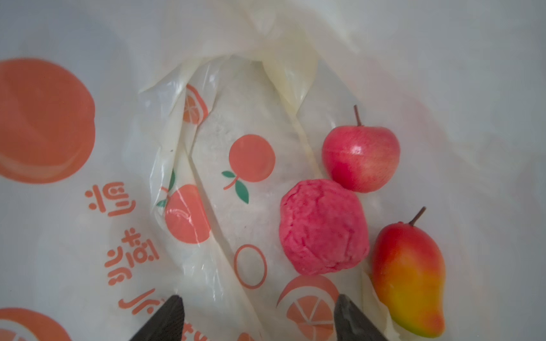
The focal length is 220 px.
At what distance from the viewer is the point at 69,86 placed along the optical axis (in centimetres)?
17.5

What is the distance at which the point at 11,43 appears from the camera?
16.9cm

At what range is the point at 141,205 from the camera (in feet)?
0.553

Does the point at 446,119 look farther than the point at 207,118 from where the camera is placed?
Yes

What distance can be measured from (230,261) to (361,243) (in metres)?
0.104

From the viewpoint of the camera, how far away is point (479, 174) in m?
0.300

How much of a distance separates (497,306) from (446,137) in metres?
0.187

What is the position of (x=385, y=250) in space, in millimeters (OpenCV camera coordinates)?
(101, 68, 203)

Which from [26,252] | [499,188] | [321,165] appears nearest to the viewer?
[26,252]

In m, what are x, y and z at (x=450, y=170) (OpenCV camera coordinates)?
(0.217, 0.002, 0.287)

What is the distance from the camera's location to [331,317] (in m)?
0.195

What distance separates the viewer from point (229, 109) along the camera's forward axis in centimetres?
21.5

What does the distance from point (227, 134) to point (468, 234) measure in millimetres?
297

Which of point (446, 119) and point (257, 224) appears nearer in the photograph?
point (257, 224)

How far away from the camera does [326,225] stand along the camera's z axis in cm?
14.8

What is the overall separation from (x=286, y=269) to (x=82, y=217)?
170mm

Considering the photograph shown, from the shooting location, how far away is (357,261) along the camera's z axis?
15.6 centimetres
